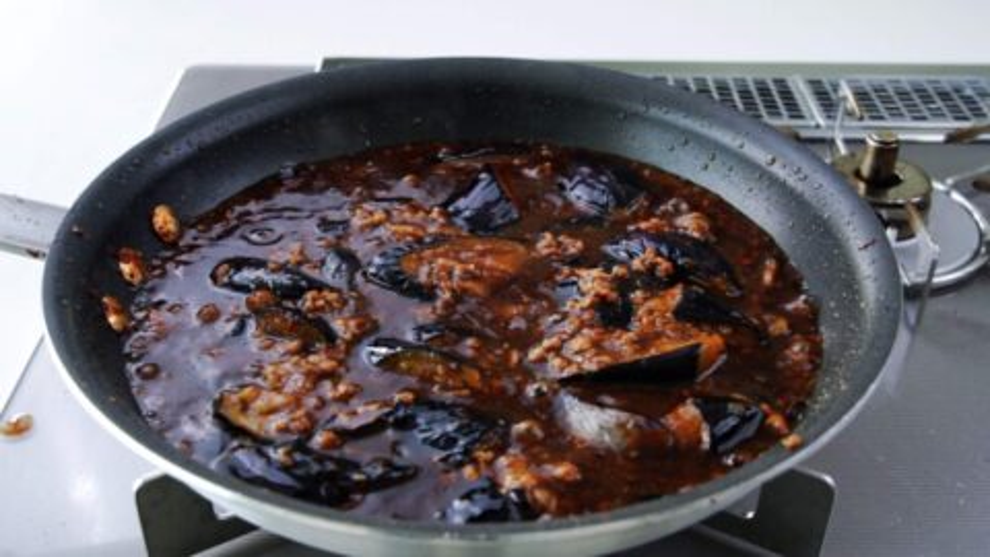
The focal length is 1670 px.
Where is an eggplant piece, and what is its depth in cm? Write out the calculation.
Position in the image: (314, 473)
Opposite edges: (213, 465), (413, 477)
Span in pixels = √((413 − 213)² + (477 − 465)²) = 200 px
Physical span ≈ 5.5 cm
Distance from the camera = focal length × physical span ÷ span in pixels = 1670 × 5.5 ÷ 200 = 45.9 cm
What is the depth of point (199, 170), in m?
0.56
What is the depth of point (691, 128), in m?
0.57
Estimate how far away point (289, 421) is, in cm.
47.9
